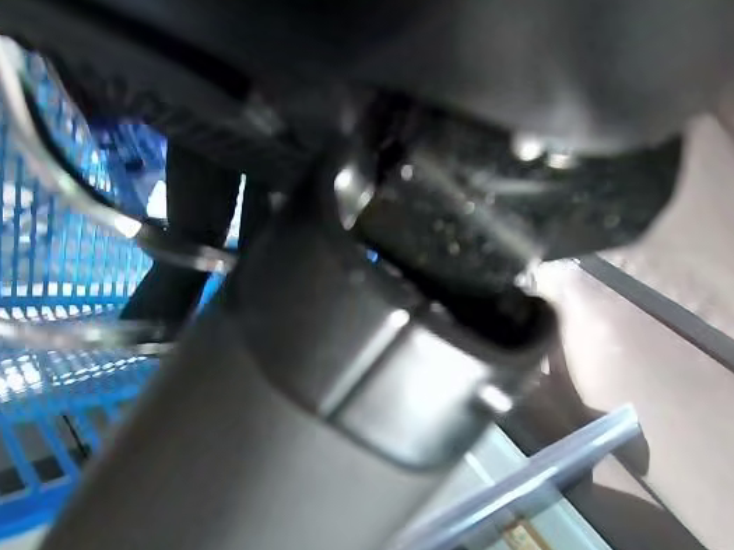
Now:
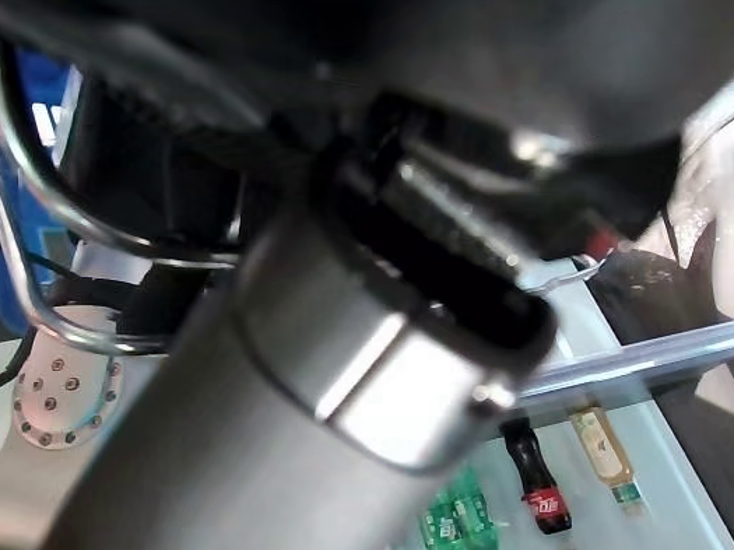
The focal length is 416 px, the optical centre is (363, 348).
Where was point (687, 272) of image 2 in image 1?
[550, 376]
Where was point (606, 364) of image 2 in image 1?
[521, 478]
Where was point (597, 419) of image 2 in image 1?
[526, 531]
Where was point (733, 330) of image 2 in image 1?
[607, 424]
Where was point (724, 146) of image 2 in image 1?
[546, 277]
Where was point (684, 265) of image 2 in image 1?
[546, 371]
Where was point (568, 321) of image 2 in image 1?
hidden
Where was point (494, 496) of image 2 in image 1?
out of view
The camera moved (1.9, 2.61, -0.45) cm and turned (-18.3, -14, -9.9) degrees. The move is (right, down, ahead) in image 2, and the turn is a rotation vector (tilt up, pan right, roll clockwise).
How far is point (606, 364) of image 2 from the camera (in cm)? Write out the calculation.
In image 1: (521, 478)
Lens distortion: small
With the camera's turn undone = (521, 478) rotated by (18.3, 14, 9.9) degrees = (621, 384)
Disparity in y = 384 − 364 = 20 px
Pixels from centre = 384 − 348 = 36 px
Depth = (focal length × move down − pixels from centre × move ahead) / disparity = (416 × 2.61 − 36 × (-0.45)) / 20 = (1085.76 − (-16.2)) / 20 = 1101.96 / 20 = 55.1 cm
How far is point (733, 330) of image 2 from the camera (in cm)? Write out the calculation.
In image 1: (607, 424)
Lens distortion: small
With the camera's turn undone = (607, 424) rotated by (18.3, 14, 9.9) degrees = (751, 349)
Disparity in y = 349 − 330 = 19 px
Pixels from centre = 349 − 348 = 1 px
Depth = (focal length × move down − pixels from centre × move ahead) / disparity = (416 × 2.61 − 1 × (-0.45)) / 19 = (1085.76 − (-0.45)) / 19 = 1086.21 / 19 = 57.2 cm
